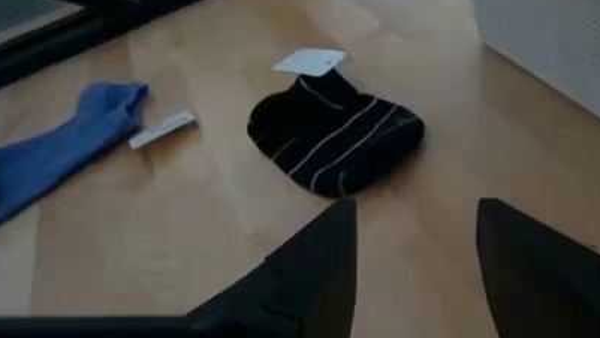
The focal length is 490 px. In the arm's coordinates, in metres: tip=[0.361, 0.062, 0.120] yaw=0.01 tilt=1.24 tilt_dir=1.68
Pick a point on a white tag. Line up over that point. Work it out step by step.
White tag: at (311, 62)
Spot straight below the gripper: below the image
Error right in the image ~ -0.082 m
Error up in the image ~ 0.240 m
Image right, in the arm's axes = (cos(yaw), sin(yaw)) = (cos(0.01), sin(0.01)) = (1.000, 0.010)
Image up, in the arm's axes = (-sin(yaw), cos(yaw)) = (-0.010, 1.000)
Move = error right * image right + error up * image up = -0.082 * (1.000, 0.010) + 0.240 * (-0.010, 1.000) = (-0.084, 0.239) m
Goal = tip + move = (0.361, 0.062) + (-0.084, 0.239) = (0.277, 0.301) m
Length of the move = sqrt((-0.084)**2 + 0.239**2) = 0.253 m
Lined up before the move (within 0.02 m)? 0.253 >= 0.02, so no
